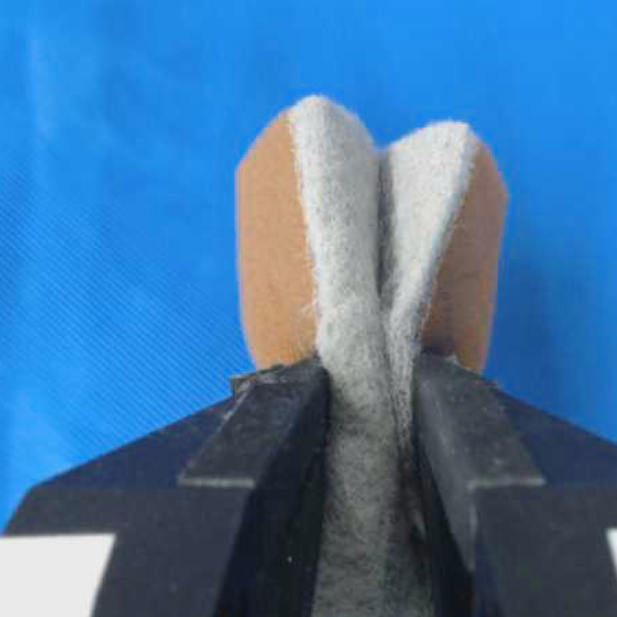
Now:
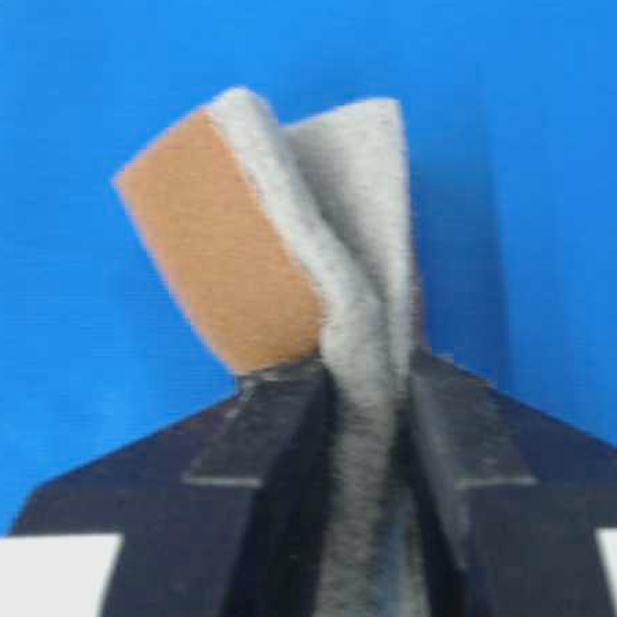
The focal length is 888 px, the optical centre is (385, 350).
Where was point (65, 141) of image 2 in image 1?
hidden
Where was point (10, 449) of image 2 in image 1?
hidden
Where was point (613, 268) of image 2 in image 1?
out of view
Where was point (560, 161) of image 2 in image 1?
out of view
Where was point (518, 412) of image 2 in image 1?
on the gripper
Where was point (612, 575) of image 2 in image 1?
on the gripper
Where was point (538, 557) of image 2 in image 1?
on the gripper
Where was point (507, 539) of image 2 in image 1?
on the gripper
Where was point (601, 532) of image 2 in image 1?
on the gripper
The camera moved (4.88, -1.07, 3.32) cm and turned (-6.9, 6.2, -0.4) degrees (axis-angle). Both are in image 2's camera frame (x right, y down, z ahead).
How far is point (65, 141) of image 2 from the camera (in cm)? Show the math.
Match in image 1: hidden, so can't triangulate
Depth ≈ 18.9 cm
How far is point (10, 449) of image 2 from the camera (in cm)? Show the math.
Match in image 1: hidden, so can't triangulate
Depth ≈ 18.0 cm
